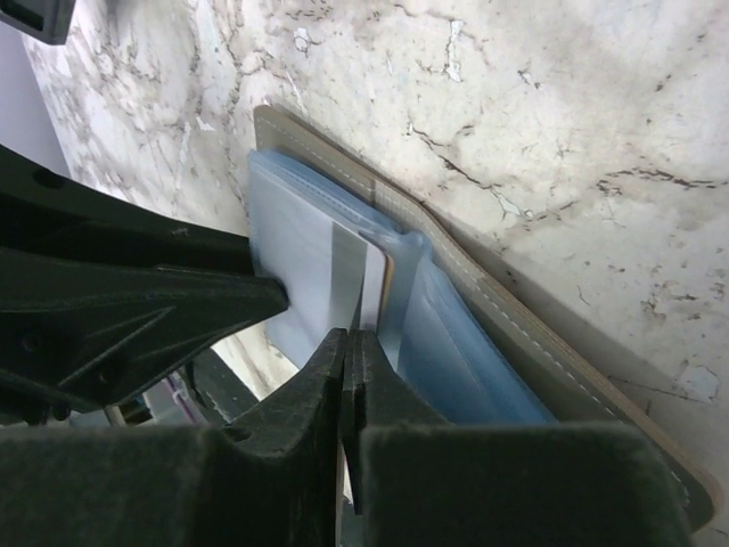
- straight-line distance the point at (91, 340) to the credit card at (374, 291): 9.8 cm
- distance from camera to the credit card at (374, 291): 13.8 cm
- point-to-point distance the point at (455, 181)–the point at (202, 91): 14.5 cm
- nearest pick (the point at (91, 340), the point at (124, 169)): The point at (91, 340)
